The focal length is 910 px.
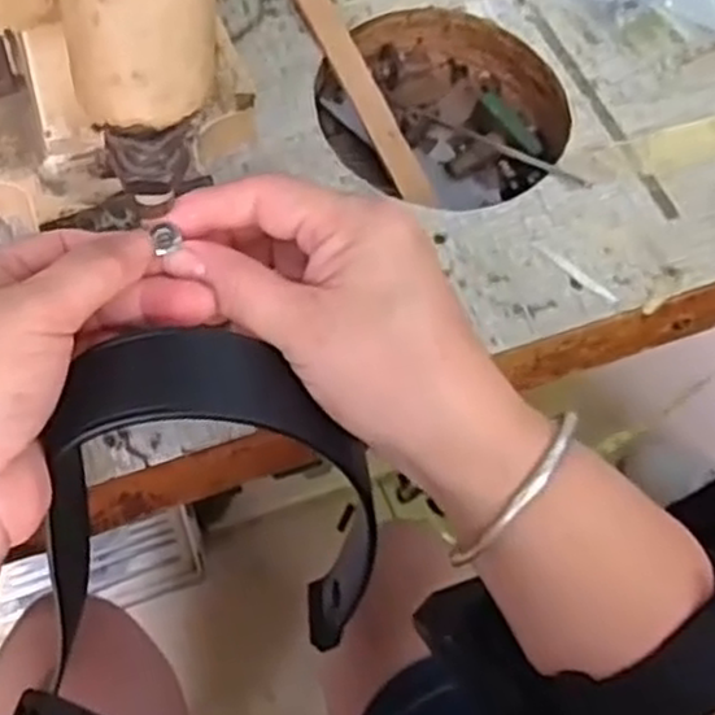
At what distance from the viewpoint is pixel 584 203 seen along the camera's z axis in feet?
1.359

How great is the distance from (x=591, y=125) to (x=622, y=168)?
25 millimetres

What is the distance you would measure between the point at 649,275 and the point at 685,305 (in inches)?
0.90

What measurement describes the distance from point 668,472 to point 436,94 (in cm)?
85.3

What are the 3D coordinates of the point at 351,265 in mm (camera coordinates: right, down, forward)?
(-3, -28, 273)

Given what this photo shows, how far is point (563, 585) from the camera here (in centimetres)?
28.3

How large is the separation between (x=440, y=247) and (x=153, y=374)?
166mm

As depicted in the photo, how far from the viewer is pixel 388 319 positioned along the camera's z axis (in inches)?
10.54

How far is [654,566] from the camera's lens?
28.1 cm

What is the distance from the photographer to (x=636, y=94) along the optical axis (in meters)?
0.445

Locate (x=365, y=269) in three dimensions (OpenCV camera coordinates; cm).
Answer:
(0.1, -2.7, 27.2)

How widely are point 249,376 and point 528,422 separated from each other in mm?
83

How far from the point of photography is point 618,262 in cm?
40.5

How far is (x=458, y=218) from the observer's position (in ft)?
1.322

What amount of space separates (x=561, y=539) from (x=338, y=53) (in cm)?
25.6

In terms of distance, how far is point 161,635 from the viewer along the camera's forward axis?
3.257 ft

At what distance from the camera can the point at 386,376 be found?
26.8 cm

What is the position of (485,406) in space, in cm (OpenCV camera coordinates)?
(3.5, 1.3, 27.6)
